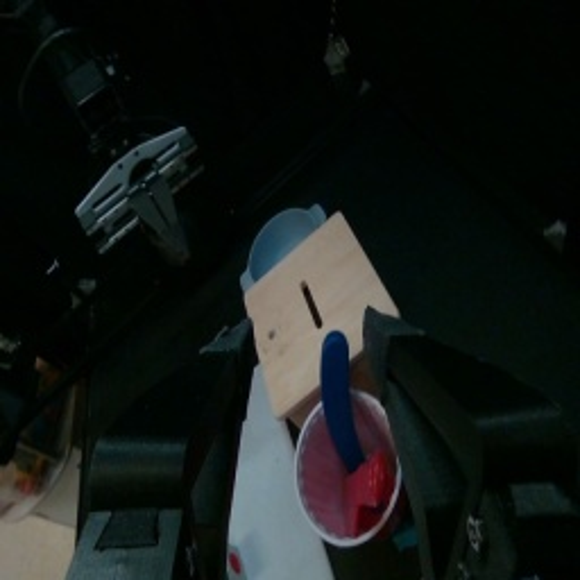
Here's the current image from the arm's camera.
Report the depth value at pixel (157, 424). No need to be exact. about 8 centimeters
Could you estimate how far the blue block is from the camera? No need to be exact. blue block not visible
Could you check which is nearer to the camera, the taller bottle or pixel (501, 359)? no taller bottle in view
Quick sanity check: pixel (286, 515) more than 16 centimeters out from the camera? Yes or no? yes
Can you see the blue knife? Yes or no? yes
